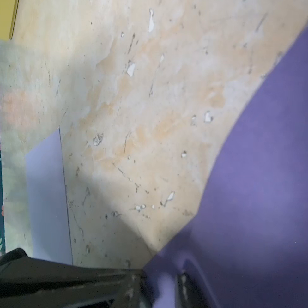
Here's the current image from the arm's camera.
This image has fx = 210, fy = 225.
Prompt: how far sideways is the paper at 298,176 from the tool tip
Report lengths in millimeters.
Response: Right 39 millimeters.

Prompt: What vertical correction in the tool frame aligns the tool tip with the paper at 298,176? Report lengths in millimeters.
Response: Up 60 millimeters.

